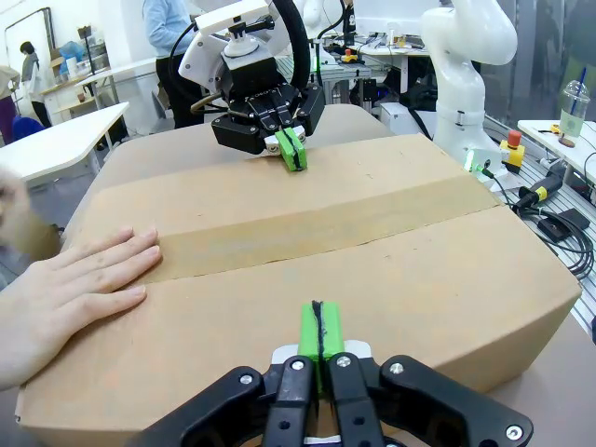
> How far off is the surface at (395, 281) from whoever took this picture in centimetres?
18.7 cm.
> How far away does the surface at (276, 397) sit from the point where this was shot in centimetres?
9.0 cm.
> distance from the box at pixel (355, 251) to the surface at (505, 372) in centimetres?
14.5 cm.
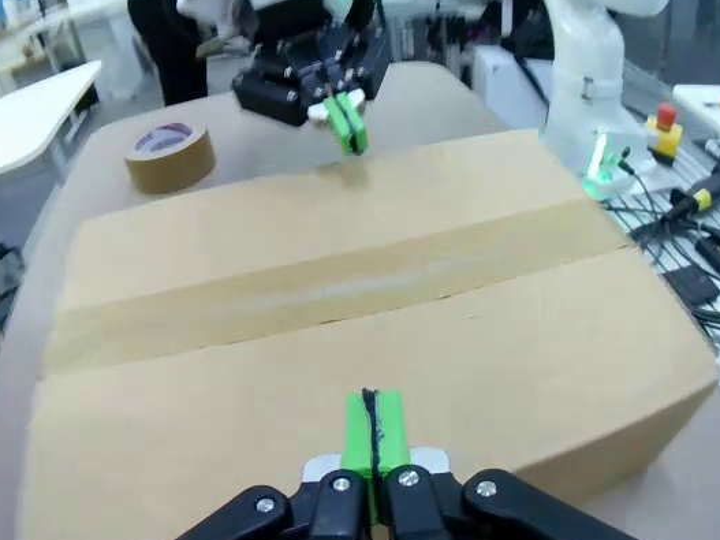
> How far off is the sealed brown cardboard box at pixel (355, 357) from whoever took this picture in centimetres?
23.1 cm.
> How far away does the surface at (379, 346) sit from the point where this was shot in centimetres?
23.4 cm.
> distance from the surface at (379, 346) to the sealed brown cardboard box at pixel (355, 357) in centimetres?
1.2 cm.
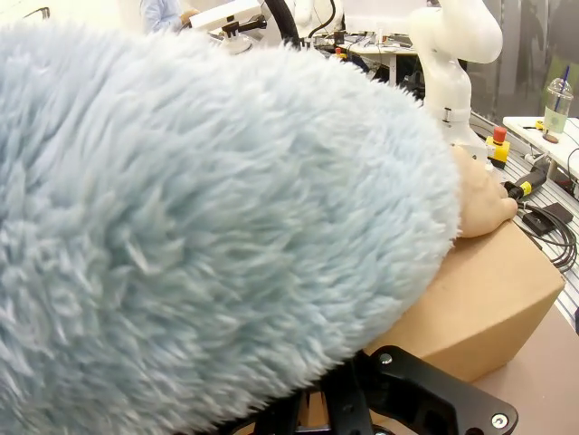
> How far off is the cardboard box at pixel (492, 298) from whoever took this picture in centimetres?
16.1 cm.
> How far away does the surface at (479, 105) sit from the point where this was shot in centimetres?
318.0 cm.
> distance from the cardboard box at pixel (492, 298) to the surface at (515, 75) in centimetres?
342.3 cm.
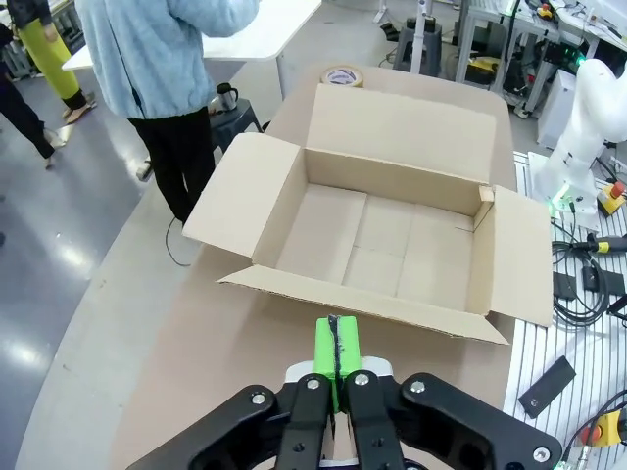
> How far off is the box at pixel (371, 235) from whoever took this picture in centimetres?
65.1 cm.
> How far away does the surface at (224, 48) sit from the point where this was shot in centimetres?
111.3 cm.
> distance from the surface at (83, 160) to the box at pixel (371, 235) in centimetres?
237.0 cm.
